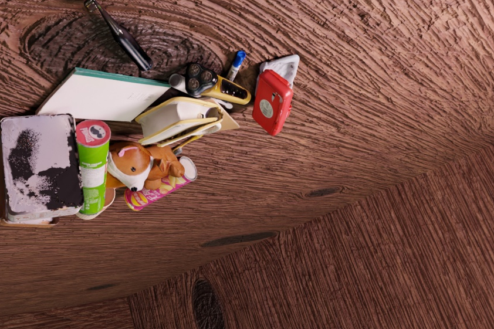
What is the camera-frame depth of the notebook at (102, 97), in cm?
97.8
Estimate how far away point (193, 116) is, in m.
1.14
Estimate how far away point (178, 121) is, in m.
1.06
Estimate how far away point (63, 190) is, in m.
1.17
